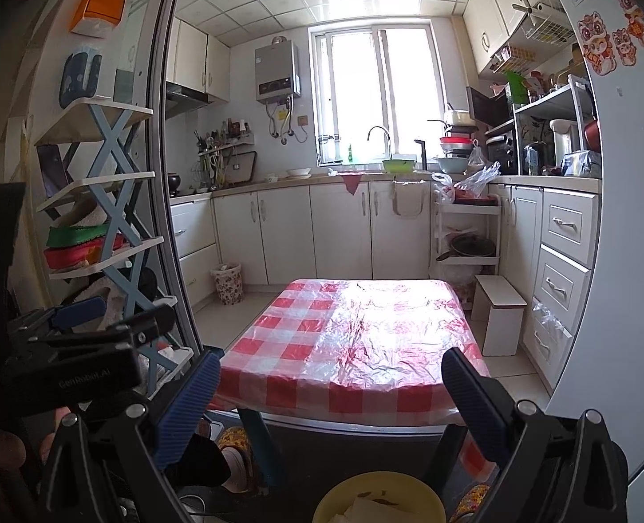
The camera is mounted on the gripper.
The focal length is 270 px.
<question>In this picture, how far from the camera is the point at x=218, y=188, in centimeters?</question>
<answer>214.4 cm</answer>
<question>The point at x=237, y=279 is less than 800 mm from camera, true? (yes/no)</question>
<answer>No</answer>
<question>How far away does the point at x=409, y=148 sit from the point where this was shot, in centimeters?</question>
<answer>200.0 cm</answer>
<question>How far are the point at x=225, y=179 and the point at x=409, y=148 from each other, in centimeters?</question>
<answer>155.9 cm</answer>
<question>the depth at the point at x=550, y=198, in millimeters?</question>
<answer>719 mm</answer>
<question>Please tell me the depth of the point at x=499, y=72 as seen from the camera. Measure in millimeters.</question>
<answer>1218 mm</answer>
